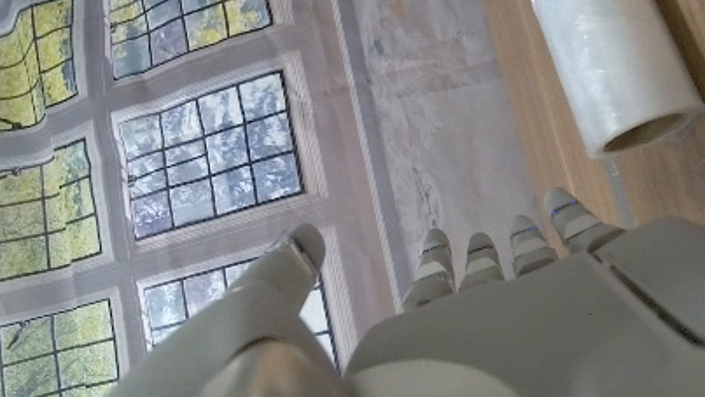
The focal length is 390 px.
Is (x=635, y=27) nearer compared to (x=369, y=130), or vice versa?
(x=635, y=27)

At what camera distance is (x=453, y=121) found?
1.669 ft

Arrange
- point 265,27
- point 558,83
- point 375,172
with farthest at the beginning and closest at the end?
point 265,27 > point 375,172 > point 558,83

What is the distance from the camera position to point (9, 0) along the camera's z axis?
772 mm

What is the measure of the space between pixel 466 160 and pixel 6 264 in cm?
72.9

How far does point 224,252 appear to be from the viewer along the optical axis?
57.5 centimetres

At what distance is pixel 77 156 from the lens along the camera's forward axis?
0.682m

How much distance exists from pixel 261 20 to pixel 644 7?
535 millimetres

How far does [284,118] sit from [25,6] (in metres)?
0.515

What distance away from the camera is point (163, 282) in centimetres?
60.7

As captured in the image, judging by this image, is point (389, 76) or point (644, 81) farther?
point (389, 76)

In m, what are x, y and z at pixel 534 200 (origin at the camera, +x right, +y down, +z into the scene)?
(0.241, 0.002, 0.480)

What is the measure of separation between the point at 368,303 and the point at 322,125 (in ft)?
0.752

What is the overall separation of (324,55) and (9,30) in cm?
59.8

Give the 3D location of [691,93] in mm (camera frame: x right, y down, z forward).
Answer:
(127, -36, 126)

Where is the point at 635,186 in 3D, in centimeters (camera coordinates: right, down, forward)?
(16.7, -0.6, 20.3)

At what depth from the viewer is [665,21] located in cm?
14.2

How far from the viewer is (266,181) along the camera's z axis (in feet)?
1.847

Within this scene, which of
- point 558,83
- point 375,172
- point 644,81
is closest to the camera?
point 644,81

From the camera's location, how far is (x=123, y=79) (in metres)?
0.655

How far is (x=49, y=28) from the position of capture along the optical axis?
28.19 inches

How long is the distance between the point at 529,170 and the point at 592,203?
205 mm

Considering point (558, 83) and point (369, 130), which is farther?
point (369, 130)
